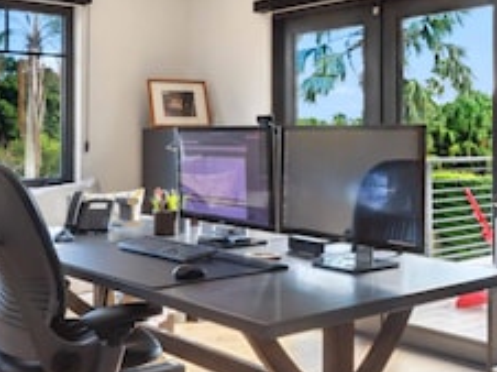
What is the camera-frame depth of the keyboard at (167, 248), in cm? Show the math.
Edges: (120, 240), (210, 257)
Physical span parallel to the image plane ≈ 29.2 cm
Span in the image = √((210 − 120)² + (257 − 240)²) = 92 px
Focal length ≈ 750 px
Distance from the camera = focal length × physical span / span in the image = 750 × 29.2 / 92 = 238.0 cm
